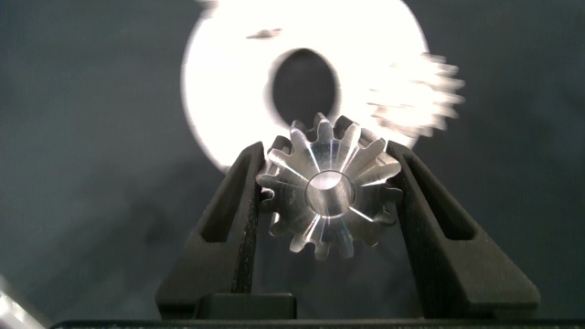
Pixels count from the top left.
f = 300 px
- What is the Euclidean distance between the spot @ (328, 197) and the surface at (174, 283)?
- 0.053m
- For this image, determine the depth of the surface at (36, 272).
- 0.220m
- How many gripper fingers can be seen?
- Two gripper fingers can be seen.
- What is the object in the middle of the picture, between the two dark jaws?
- It is a small shiny metal gear with a round hole in its center.
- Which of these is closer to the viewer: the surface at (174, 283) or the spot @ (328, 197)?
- the surface at (174, 283)
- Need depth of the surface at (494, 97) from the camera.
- 0.181m
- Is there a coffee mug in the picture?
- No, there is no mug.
